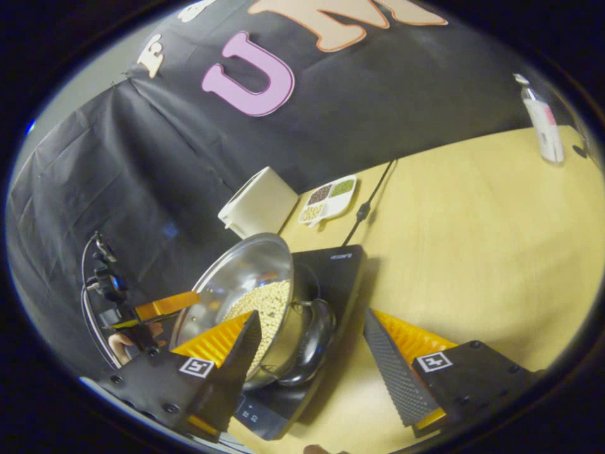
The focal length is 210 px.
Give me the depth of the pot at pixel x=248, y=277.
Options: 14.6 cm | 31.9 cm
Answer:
31.9 cm
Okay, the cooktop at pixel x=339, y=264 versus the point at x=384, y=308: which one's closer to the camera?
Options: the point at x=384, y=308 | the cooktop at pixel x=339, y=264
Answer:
the point at x=384, y=308
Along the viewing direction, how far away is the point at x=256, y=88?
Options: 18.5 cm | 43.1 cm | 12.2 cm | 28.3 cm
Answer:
43.1 cm
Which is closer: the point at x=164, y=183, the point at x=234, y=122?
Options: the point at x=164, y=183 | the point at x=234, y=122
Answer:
the point at x=234, y=122
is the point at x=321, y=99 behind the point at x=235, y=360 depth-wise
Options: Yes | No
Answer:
Yes
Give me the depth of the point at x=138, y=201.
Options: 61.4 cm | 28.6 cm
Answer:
61.4 cm
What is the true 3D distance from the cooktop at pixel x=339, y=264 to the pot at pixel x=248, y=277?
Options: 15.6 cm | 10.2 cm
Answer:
15.6 cm
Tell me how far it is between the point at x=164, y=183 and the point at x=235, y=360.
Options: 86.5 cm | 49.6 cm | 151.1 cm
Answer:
86.5 cm
